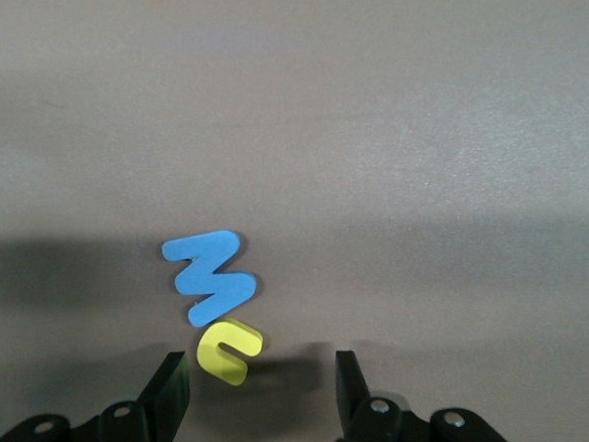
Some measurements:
From this vantage point, how far off is the yellow letter at x=211, y=350 (inches)? Just the number.
6.5
Using depth, how far is pixel x=452, y=114 from the yellow letter at x=211, y=350 (inches)? Just the number.
5.7
Say whether the blue letter at x=209, y=277 is located less than 4 in from the camera that shot this.
no
In this picture, how far from the camera is pixel x=303, y=180 (inches)? Just the number.
6.7
More than 5 in between the camera and pixel x=198, y=295?
yes
From the camera, how far is pixel x=164, y=140 (inches)? Just the number.
6.7
So how far away from us is pixel x=263, y=45 in this picture (inches)? Just the number.
6.6
What's the camera depth reading for pixel x=332, y=8 (inches)? Just the number.
6.6
